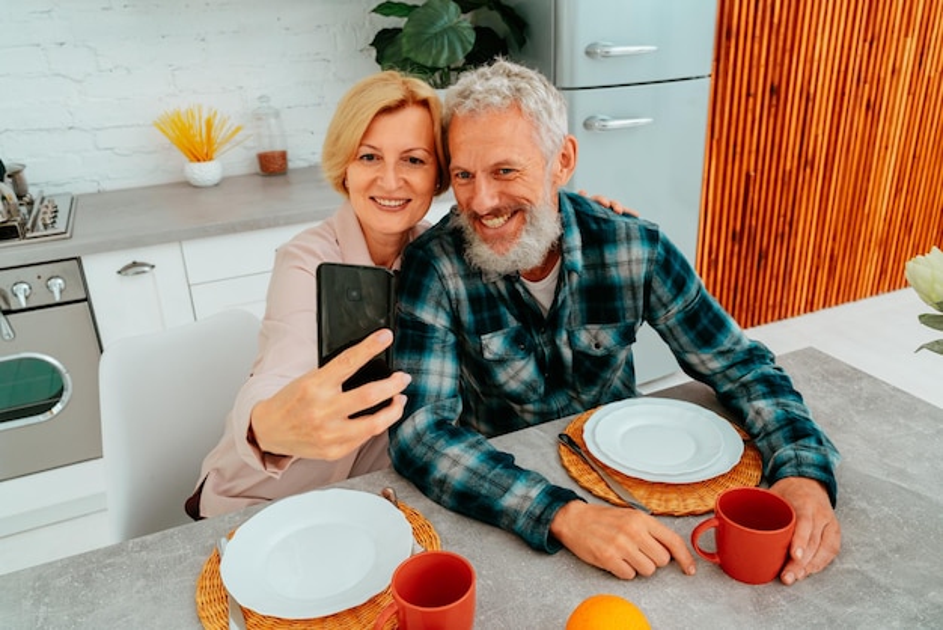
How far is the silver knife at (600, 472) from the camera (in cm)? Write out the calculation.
Opposite edges: (559, 434), (642, 511)
Actual size parallel to the image plane ~ 16.8 cm
Apparent size = sqrt((642 - 559)**2 + (511 - 434)**2) = 113 px
Focal length ~ 720 px
Depth = focal length * actual size / apparent size = 720 * 16.8 / 113 = 107.0 cm
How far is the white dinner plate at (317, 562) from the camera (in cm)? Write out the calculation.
Opposite edges: (224, 587), (411, 525)
Actual size parallel to the image plane ~ 25.2 cm
Apparent size = sqrt((411 - 224)**2 + (587 - 525)**2) = 197 px
Depth = focal length * actual size / apparent size = 720 * 25.2 / 197 = 92.1 cm
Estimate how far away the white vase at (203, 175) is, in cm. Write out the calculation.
Opposite edges: (183, 173), (223, 173)
Actual size parallel to the image plane ~ 13.8 cm
Apparent size = 223 - 183 = 40 px
Depth = focal length * actual size / apparent size = 720 * 13.8 / 40 = 248.4 cm
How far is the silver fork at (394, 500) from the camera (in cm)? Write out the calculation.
Opposite edges: (384, 487), (421, 551)
Actual size parallel to the image plane ~ 10.6 cm
Apparent size = sqrt((421 - 384)**2 + (551 - 487)**2) = 74 px
Depth = focal length * actual size / apparent size = 720 * 10.6 / 74 = 103.1 cm
